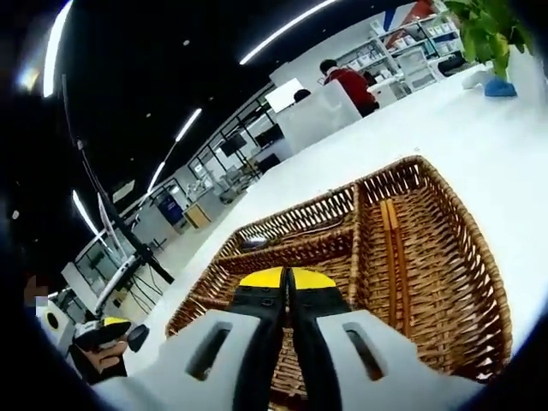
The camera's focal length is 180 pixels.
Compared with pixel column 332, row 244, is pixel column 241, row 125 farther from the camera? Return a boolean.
True
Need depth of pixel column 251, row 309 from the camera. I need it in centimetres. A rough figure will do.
6 centimetres
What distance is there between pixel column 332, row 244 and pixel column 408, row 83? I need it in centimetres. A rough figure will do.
229 centimetres
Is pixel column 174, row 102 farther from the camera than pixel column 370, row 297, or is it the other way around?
Pixel column 174, row 102
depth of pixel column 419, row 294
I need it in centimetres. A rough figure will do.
10 centimetres
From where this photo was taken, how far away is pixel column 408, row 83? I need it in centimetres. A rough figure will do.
145 centimetres
